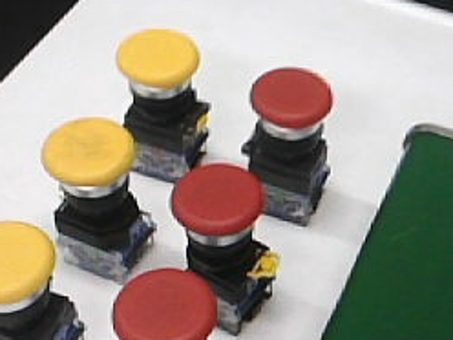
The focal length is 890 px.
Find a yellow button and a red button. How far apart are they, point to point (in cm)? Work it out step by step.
Yellow button: at (2, 264), depth ≈ 33.4 cm
Red button: at (165, 311), depth ≈ 32.7 cm
Gap across the image ≈ 6.4 cm
Depth gap = 33.4 - 32.7 = 0.7 cm
Straight-line distance = sqrt(gap across the image^2 + depth gap^2) = sqrt(6.4^2 + 0.7^2) = 6.4 cm
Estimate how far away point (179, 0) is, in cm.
55.7
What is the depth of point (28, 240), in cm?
34.1
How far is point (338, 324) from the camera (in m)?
0.339
